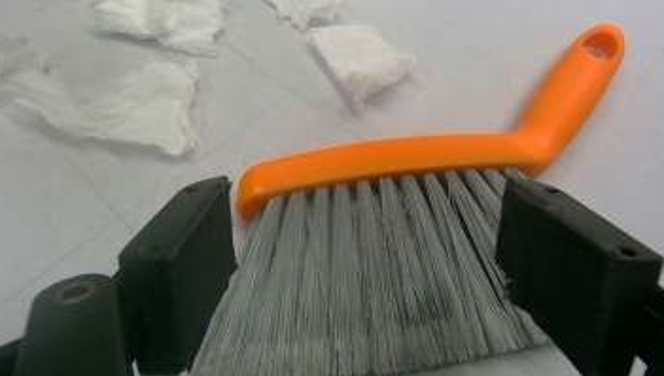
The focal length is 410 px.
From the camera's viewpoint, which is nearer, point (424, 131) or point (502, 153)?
point (502, 153)

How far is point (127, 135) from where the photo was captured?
0.169 meters

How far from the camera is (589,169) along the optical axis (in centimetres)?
17.2

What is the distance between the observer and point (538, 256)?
84 millimetres

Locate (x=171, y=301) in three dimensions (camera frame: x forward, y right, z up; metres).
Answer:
(0.068, -0.027, -0.019)

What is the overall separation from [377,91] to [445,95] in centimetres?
3.2

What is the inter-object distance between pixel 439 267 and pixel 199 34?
0.523ft

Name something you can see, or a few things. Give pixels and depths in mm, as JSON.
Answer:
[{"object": "bristles", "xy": [364, 276], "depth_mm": 132}]

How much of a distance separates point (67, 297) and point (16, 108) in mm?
159

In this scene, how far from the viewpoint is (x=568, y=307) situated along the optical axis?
0.076m

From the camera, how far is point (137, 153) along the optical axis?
0.166 metres

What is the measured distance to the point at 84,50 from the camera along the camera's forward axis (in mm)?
201

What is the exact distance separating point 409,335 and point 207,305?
66 mm

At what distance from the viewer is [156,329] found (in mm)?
69

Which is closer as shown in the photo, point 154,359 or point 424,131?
point 154,359

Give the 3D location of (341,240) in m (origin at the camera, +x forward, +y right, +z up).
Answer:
(0.137, 0.003, -0.018)

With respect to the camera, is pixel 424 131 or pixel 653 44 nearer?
pixel 424 131

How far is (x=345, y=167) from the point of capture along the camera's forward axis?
149mm
